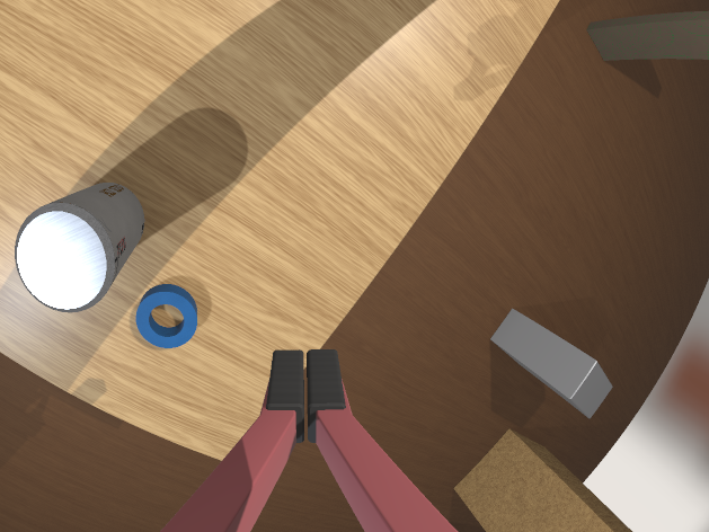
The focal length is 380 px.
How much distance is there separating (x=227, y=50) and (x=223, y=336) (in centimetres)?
26.0

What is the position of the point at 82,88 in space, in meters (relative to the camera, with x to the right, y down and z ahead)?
(-0.217, -0.148, 0.227)

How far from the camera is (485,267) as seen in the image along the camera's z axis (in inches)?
57.64

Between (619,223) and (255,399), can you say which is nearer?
(255,399)

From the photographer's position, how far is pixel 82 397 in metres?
0.301

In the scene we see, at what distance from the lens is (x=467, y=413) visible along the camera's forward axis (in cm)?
173.4

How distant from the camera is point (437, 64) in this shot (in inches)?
13.28

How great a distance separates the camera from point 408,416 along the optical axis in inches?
62.04

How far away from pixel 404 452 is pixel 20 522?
2.009 meters

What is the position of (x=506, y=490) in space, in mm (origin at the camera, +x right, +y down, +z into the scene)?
(874, 1220, 1721)

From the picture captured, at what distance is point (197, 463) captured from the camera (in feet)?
4.141

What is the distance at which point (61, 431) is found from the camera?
1007 mm

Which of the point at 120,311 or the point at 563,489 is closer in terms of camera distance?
the point at 120,311

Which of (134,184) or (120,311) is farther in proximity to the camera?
(120,311)

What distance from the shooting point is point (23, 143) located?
0.217 meters

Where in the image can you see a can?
(78, 246)

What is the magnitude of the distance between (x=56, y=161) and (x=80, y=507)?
1.765 m

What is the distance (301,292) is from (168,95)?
0.216 metres
